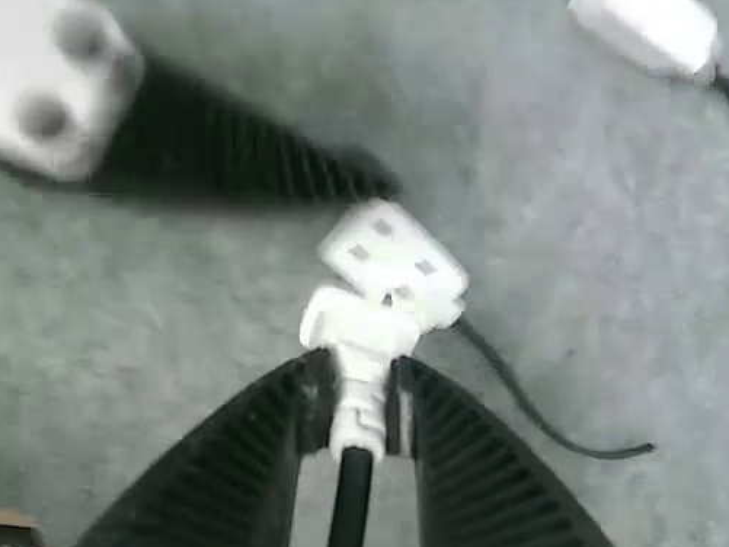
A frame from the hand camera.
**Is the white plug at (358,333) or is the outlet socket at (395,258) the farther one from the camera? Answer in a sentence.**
Measured from the camera, the farther of the white plug at (358,333) and the outlet socket at (395,258) is the outlet socket.

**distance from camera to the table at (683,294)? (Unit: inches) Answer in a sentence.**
The table at (683,294) lies at roughly 11.1 inches from the camera.

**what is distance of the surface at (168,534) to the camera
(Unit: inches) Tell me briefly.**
The scene depth at the surface at (168,534) is 3.3 inches.

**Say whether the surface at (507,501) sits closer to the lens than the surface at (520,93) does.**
yes

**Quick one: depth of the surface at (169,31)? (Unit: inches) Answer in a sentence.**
Relative to the camera, the surface at (169,31) sits at a depth of 8.7 inches.

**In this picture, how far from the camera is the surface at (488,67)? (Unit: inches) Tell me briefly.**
The scene depth at the surface at (488,67) is 9.7 inches.

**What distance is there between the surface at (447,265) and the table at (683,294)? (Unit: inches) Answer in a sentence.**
As the crow flies, the surface at (447,265) to the table at (683,294) is 4.8 inches.

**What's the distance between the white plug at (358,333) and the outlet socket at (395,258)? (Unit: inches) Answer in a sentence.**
The Euclidean distance from the white plug at (358,333) to the outlet socket at (395,258) measures 3.3 inches.

